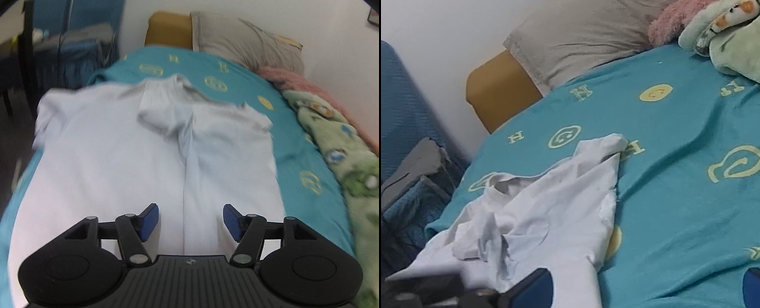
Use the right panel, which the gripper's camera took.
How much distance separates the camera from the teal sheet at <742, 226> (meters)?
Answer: I'd estimate 0.329 m.
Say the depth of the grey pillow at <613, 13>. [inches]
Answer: Approximately 39.4 in.
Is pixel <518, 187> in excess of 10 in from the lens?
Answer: Yep.
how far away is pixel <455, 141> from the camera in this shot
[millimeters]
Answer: Estimated at 1464 mm.
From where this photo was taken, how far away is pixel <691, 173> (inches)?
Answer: Looks like 17.8 in.
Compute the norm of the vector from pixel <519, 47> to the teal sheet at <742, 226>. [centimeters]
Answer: 95.4 cm or so.
